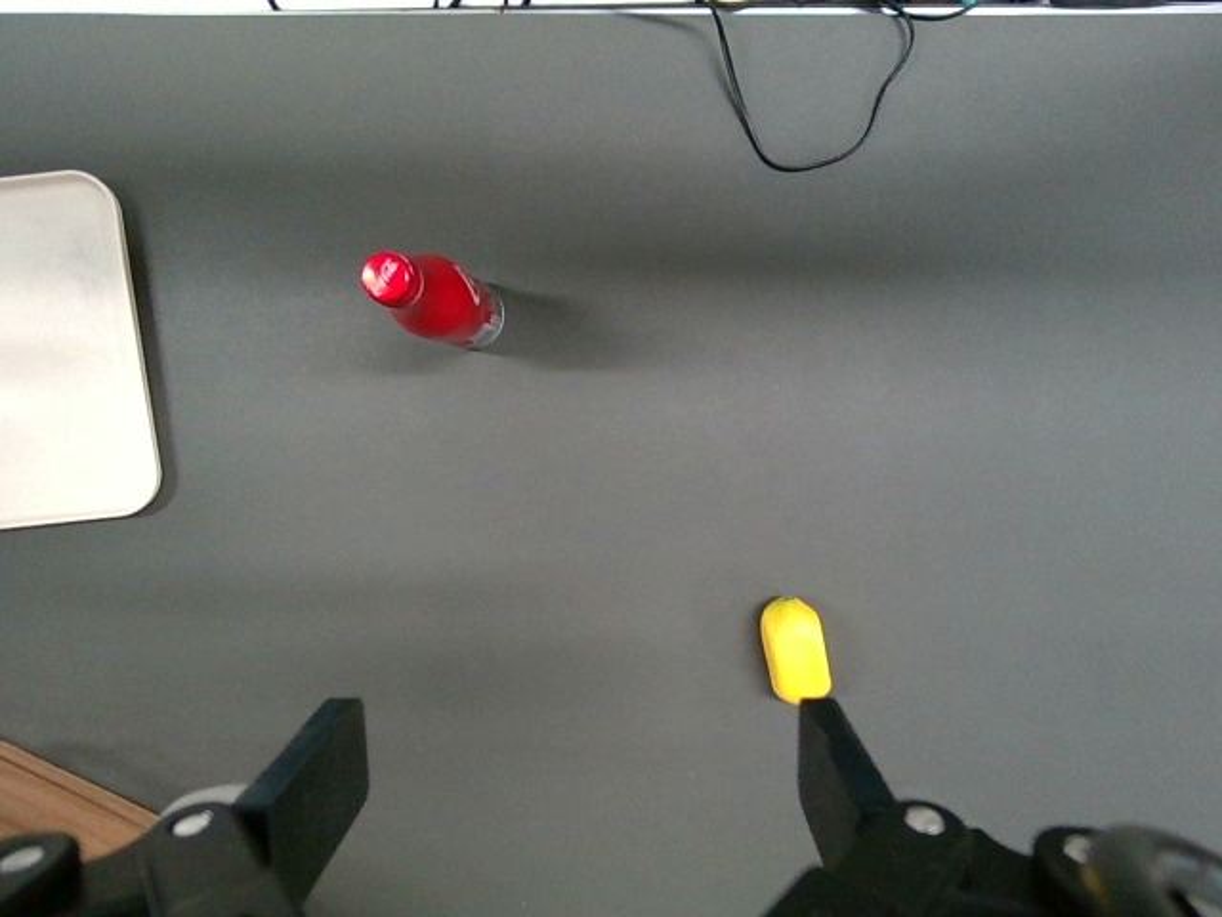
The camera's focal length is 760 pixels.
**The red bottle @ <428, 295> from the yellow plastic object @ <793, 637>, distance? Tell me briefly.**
Roughly 14.4 inches.

